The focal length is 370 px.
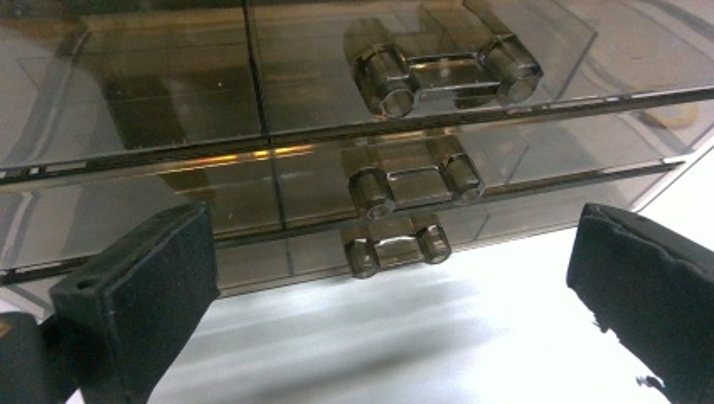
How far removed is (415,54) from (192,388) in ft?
0.366

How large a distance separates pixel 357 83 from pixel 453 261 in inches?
3.68

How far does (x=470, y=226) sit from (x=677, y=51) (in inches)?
2.86

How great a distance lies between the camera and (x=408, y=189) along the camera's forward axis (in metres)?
0.102

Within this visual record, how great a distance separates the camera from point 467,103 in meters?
0.083

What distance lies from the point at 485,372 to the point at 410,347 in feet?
0.084

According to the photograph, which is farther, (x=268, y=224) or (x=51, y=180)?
(x=268, y=224)

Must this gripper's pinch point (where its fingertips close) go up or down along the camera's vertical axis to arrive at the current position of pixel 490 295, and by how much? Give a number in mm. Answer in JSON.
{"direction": "down", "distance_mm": 28}

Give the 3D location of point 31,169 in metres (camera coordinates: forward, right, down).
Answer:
(0.063, -0.056, -0.006)

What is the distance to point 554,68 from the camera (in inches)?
3.23

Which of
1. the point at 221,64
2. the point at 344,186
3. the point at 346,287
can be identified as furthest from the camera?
the point at 346,287

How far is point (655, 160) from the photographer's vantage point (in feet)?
0.421

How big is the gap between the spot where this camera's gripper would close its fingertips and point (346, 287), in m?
0.035

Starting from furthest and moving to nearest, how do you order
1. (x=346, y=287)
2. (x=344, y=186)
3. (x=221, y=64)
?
(x=346, y=287), (x=344, y=186), (x=221, y=64)

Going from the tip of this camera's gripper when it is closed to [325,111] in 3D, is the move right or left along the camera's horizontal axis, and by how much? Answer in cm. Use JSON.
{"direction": "left", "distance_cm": 1.7}

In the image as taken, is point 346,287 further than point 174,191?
Yes

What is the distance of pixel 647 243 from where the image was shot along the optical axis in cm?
6.6

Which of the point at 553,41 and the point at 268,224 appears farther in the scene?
the point at 268,224

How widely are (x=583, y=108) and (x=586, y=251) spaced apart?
0.133 ft

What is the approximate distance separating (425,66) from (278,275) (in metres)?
0.084

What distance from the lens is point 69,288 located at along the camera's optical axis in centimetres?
5.4

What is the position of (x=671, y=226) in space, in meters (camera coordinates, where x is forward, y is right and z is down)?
(0.160, 0.140, 0.011)

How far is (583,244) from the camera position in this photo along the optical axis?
0.265 feet

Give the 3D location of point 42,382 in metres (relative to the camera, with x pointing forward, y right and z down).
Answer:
(0.048, -0.042, 0.024)

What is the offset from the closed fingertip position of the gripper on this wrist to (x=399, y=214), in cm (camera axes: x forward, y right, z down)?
(0.1, 0.3, -0.3)

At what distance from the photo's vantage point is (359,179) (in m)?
0.094

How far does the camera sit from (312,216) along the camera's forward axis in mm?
104
